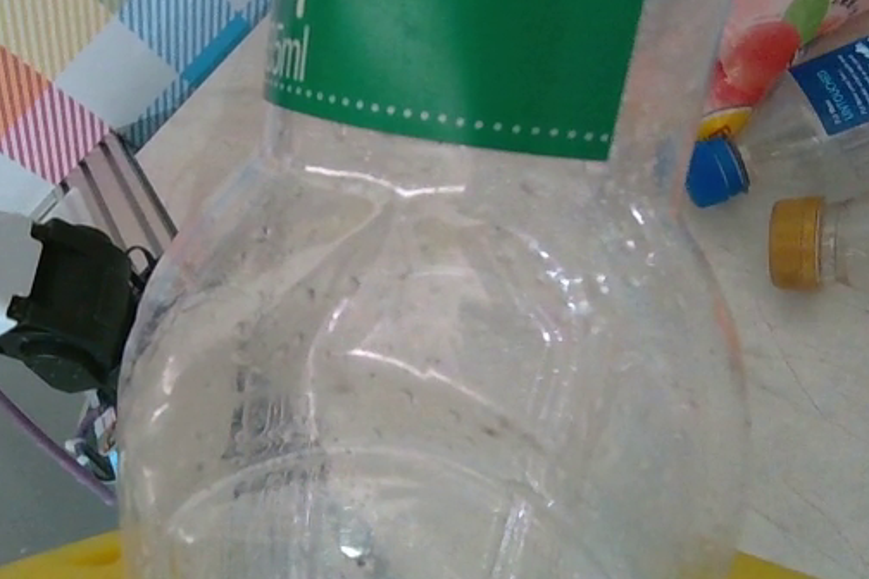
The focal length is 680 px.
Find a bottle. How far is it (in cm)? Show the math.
Position in the image: (835, 130)
Opposite edges: (789, 72), (837, 194)
Apparent span = sqrt((837 - 789)^2 + (194 - 72)^2) = 131 px
Physical span: about 5.7 cm
Depth = focal length * physical span / apparent span = 680 * 5.7 / 131 = 29.6 cm
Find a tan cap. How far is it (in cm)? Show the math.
Position in the image: (797, 216)
Opposite edges: (793, 288), (797, 199)
Apparent span = sqrt((797 - 793)^2 + (288 - 199)^2) = 89 px
Physical span: about 3.8 cm
Depth = focal length * physical span / apparent span = 680 * 3.8 / 89 = 29.0 cm
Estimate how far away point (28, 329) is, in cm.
36.9
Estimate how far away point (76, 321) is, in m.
0.384
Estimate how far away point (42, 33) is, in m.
0.606
